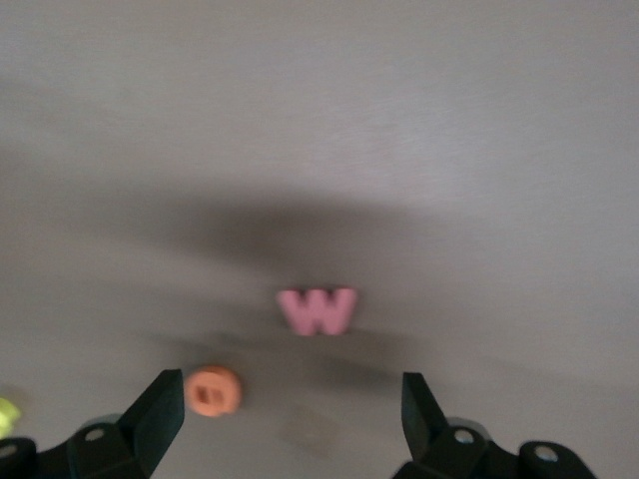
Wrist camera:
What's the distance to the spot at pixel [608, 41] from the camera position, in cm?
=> 17.5 centimetres.
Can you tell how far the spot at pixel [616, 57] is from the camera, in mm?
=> 176 millimetres.
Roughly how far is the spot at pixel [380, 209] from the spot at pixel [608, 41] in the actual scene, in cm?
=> 12.8 centimetres.
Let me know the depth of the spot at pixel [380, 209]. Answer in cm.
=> 19.2 centimetres.
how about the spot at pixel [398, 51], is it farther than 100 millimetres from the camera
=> Yes.
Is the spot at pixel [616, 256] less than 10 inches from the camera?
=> Yes.
